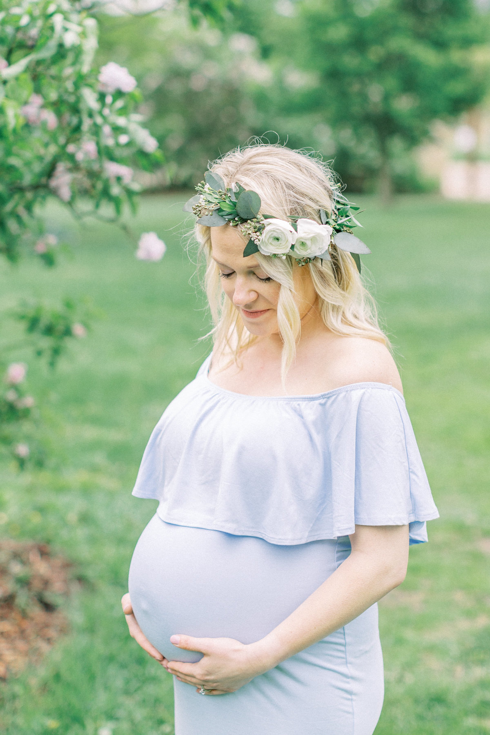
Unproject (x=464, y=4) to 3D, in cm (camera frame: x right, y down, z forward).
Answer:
(777, -1281, 2606)

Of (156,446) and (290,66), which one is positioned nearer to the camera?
(156,446)

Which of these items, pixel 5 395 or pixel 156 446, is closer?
pixel 156 446

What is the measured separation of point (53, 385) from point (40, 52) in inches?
219

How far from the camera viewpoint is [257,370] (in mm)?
1860

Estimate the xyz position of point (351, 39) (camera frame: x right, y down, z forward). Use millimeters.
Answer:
(3642, -11218, 25266)

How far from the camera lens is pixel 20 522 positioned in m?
4.35

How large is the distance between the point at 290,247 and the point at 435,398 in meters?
5.82

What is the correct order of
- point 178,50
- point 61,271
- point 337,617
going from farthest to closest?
point 178,50, point 61,271, point 337,617

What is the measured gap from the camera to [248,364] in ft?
6.26

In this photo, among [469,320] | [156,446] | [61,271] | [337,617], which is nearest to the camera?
[337,617]

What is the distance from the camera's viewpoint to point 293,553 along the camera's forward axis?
1.71 meters

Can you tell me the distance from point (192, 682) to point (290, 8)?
28213 mm

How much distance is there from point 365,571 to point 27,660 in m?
2.23

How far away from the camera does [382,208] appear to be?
27.5 m

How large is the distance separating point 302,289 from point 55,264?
2.06 m

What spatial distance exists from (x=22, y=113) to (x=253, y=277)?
1.46 metres

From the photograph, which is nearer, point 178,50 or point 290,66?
point 178,50

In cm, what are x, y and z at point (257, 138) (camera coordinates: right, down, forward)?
(4, -68, 220)

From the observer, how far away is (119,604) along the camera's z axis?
369 cm

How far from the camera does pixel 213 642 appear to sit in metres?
1.70

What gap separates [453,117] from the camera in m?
28.6

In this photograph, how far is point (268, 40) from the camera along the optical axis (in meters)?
19.0
